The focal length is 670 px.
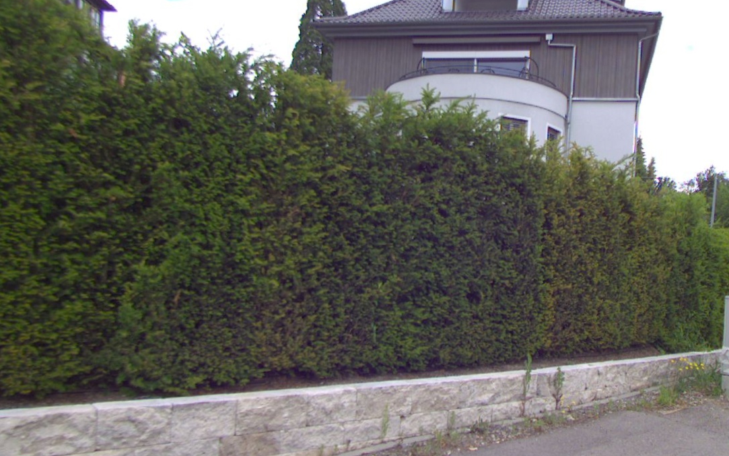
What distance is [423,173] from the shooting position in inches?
227

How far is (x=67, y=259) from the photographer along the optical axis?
4.17m

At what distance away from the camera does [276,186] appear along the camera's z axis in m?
4.89

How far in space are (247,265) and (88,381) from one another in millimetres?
1183

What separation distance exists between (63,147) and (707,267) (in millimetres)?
8165

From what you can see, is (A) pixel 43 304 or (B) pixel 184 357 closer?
(A) pixel 43 304

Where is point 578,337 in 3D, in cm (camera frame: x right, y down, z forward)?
(228, 112, 686)

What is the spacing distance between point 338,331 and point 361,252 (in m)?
0.65

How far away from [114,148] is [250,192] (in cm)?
88

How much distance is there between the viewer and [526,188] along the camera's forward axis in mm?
6467

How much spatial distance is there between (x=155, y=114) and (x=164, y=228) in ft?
2.37

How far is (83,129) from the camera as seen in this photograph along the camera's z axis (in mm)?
4279

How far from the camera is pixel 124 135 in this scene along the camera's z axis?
4360mm

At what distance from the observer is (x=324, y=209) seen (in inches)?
201

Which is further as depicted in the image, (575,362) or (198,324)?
(575,362)

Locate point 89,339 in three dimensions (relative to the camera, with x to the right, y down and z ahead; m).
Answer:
(-1.62, 0.65, 4.17)

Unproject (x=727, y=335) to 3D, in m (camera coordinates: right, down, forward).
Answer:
(3.99, 1.12, 6.88)

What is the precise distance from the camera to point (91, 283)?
416 centimetres

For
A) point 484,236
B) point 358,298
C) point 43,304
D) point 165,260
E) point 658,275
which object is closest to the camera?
point 43,304

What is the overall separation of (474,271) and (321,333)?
1.76 metres

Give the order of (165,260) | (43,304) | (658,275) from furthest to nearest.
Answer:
(658,275), (165,260), (43,304)

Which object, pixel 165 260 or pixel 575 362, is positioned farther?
pixel 575 362

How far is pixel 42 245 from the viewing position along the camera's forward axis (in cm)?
406
